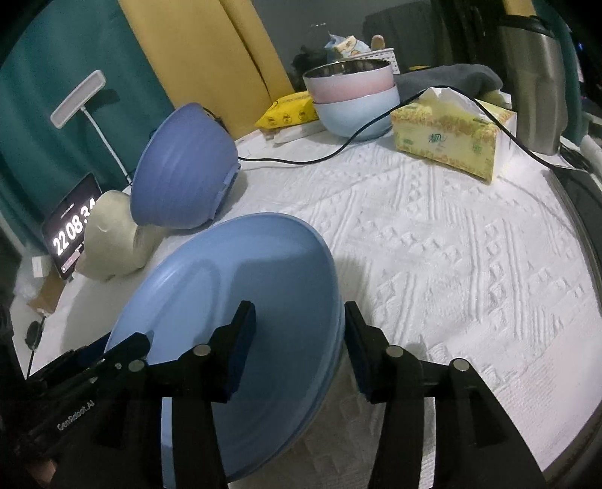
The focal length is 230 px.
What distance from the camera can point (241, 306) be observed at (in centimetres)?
10.9

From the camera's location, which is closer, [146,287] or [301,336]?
[301,336]

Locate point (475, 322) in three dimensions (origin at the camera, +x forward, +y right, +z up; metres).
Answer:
(0.089, 0.093, -0.040)

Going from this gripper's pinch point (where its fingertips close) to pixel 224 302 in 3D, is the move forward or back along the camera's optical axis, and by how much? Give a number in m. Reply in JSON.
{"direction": "forward", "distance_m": 0.019}

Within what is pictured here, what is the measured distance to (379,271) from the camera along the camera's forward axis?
138 mm

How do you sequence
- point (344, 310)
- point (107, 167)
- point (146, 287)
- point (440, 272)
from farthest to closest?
point (107, 167)
point (146, 287)
point (440, 272)
point (344, 310)

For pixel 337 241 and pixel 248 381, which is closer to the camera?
pixel 248 381

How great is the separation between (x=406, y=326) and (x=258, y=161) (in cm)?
32.8

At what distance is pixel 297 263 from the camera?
13.4cm

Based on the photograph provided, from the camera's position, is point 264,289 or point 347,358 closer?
point 347,358

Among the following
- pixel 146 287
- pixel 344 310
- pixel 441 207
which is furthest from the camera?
pixel 146 287

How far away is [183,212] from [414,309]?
0.21 meters

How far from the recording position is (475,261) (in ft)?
0.36

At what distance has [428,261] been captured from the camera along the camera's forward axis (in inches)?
4.99

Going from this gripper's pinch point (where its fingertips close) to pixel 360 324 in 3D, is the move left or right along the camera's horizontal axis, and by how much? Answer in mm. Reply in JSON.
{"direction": "right", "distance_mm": 25}

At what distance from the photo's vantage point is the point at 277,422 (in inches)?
3.20

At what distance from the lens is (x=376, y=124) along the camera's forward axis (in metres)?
0.23

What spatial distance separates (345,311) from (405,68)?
50.8 centimetres

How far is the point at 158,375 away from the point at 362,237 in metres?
0.15

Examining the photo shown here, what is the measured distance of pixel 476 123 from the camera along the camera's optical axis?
121 millimetres

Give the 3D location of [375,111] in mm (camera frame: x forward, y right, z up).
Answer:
(220, 88, 152)

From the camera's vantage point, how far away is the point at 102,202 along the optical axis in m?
0.20

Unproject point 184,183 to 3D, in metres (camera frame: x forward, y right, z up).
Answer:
(0.191, -0.105, 0.057)

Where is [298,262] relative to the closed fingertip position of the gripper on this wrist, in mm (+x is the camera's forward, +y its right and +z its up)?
(5, -1, 27)

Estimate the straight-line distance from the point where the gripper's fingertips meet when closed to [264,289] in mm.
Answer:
26

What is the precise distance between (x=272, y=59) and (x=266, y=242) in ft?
1.27

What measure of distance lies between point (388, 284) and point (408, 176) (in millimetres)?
115
